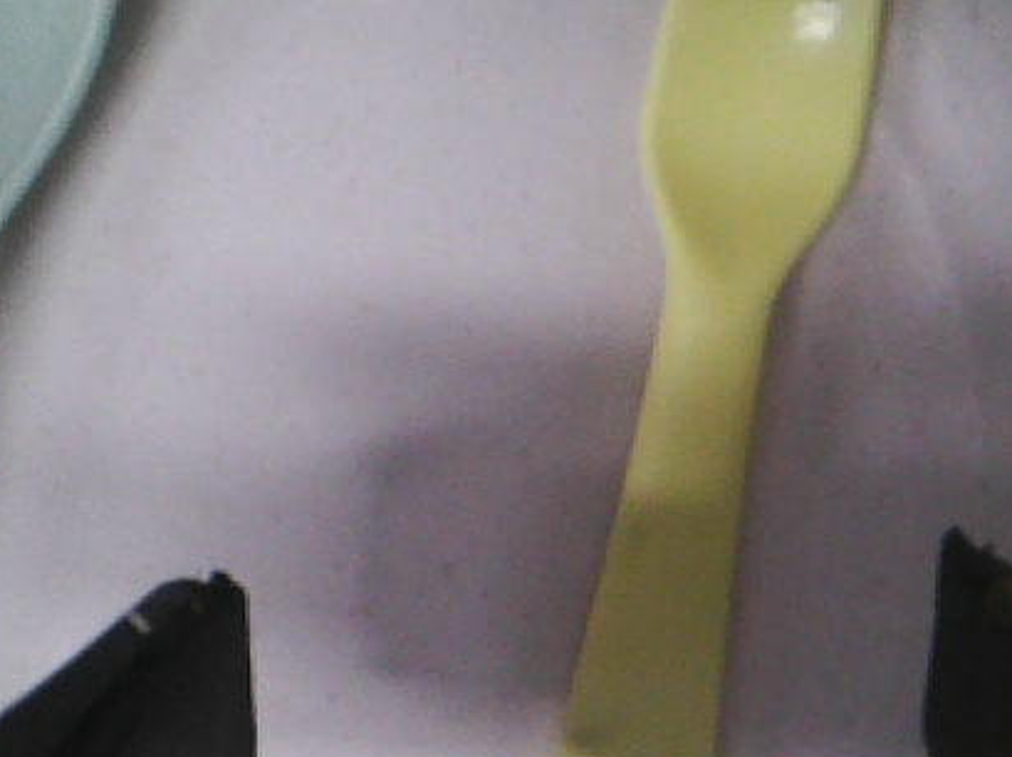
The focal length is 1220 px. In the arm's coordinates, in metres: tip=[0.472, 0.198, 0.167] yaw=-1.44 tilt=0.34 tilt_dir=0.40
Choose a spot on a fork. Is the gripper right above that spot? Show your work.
Fork: at (728, 382)
Where the gripper would land: (608, 592)
Offset right in the image ≈ 0.014 m
Offset up in the image ≈ 0.024 m
Image right, in the arm's axes = (cos(yaw), sin(yaw)) = (cos(-1.44), sin(-1.44)) = (0.130, -0.991)
Image up, in the arm's axes = (-sin(yaw), cos(yaw)) = (0.991, 0.130)
Move = offset right * image right + offset up * image up = 0.014 * (0.130, -0.991) + 0.024 * (0.991, 0.130) = (0.026, -0.011) m
Goal = tip + move = (0.472, 0.198) + (0.026, -0.011) = (0.498, 0.187) m
Distance to move = sqrt(0.026^2 + (-0.011)^2) = 0.028 m
Lined up (within 0.02 m)? 0.028 >= 0.02, so no
